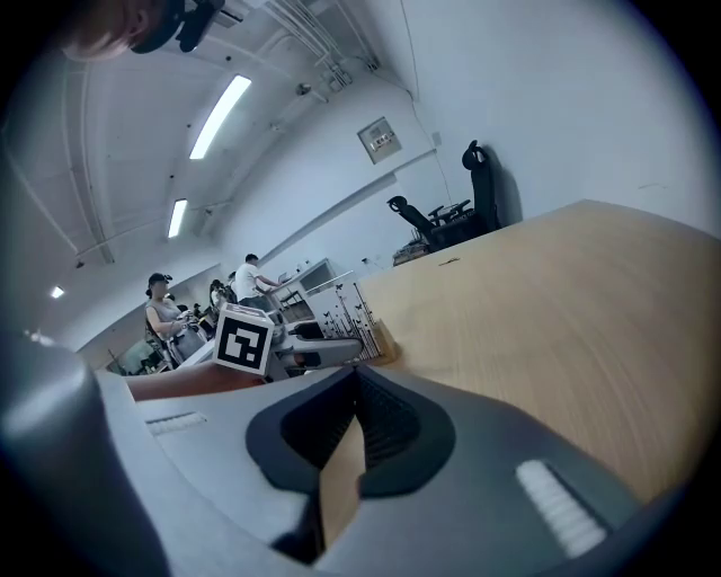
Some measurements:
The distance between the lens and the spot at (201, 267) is three hundred forty-three centimetres.
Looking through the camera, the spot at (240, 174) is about two hundred forty-seven centimetres away.
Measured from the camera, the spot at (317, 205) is two hundred fifty-nine centimetres away.
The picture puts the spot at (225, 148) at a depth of one hundred eighty-two centimetres.
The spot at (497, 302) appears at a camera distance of twenty-two centimetres.
